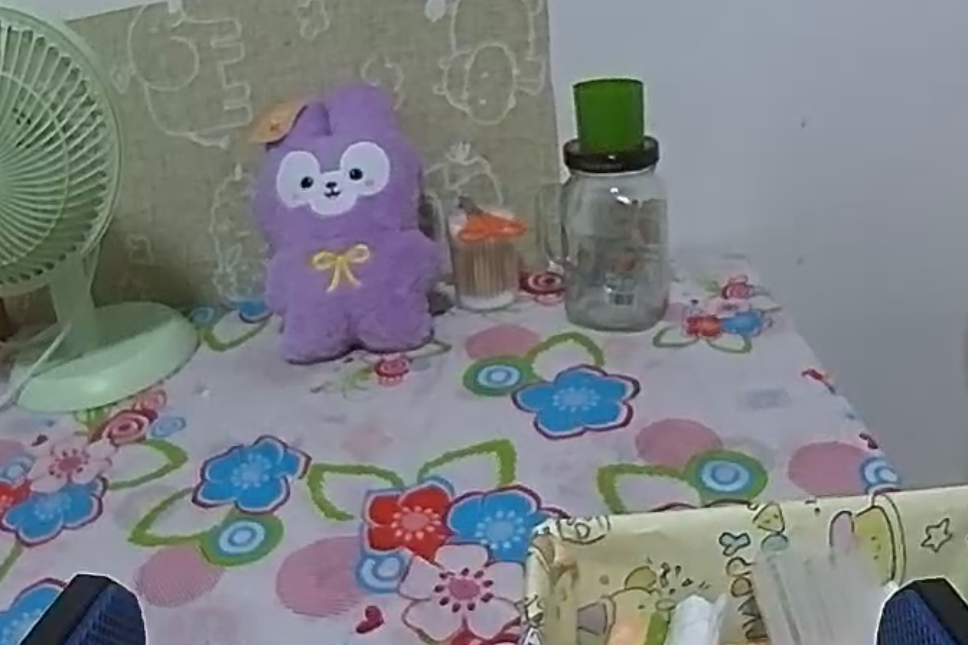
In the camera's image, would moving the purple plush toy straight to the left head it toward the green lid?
no
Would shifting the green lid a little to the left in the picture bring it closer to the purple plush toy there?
yes
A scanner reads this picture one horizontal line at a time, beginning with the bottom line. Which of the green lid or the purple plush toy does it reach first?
the purple plush toy
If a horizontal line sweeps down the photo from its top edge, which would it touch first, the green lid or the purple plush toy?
the green lid
